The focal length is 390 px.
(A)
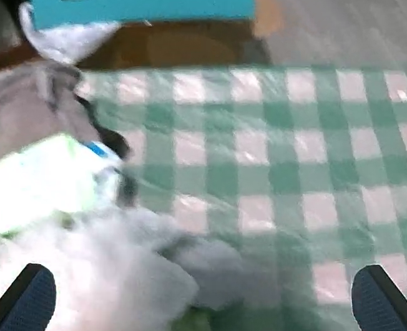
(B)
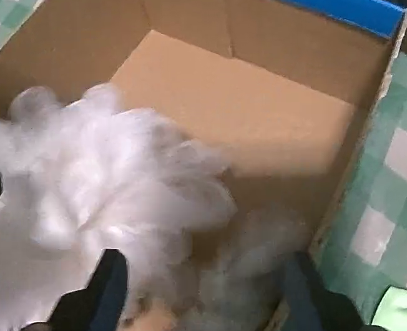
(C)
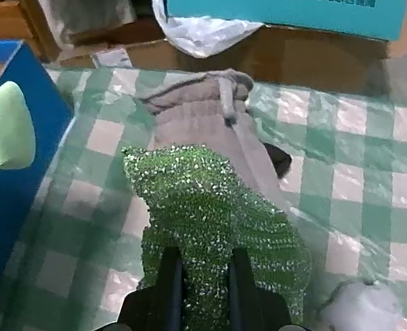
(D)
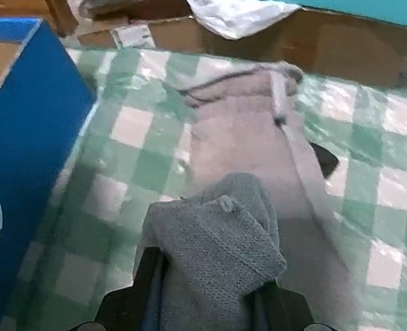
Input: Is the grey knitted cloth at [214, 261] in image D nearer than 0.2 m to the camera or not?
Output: Yep.
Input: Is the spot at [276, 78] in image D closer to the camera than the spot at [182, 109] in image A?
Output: Yep.
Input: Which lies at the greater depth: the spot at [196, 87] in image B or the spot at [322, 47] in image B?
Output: The spot at [196, 87] in image B.
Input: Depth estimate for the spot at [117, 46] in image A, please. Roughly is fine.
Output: 0.61 m.
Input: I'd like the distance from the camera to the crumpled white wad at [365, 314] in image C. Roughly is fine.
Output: 0.25 m.
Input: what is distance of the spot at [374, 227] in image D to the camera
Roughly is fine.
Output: 0.30 m.
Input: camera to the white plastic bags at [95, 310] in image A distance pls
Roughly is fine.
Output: 0.19 m.
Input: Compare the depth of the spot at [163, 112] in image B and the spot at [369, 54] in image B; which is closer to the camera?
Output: The spot at [369, 54] in image B.
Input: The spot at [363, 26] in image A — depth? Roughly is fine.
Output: 1.06 m.
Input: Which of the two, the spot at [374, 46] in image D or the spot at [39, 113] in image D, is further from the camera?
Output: The spot at [374, 46] in image D.
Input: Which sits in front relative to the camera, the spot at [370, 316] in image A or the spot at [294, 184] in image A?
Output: The spot at [370, 316] in image A.
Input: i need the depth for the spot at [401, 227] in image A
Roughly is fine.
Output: 0.33 m.
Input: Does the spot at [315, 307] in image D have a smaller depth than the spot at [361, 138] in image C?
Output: Yep.
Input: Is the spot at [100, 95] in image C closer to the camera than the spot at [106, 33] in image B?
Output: Nope.
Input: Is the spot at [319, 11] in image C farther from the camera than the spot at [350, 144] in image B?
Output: Yep.
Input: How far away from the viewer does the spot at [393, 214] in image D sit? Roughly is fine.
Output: 0.30 m.
